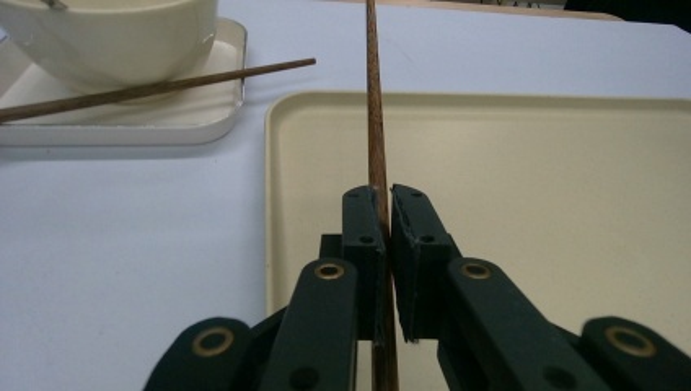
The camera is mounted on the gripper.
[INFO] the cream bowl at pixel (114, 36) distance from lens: 17.1 centimeters
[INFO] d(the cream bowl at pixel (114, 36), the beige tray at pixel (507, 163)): 23.1 centimeters
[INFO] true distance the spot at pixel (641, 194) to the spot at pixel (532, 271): 11.5 centimeters
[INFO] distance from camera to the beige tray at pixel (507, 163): 22.7 centimeters
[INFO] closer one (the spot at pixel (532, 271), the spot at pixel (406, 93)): the spot at pixel (532, 271)
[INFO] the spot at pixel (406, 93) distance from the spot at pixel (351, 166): 8.2 centimeters
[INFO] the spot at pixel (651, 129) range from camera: 28.0 centimeters
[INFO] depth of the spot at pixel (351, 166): 20.6 centimeters
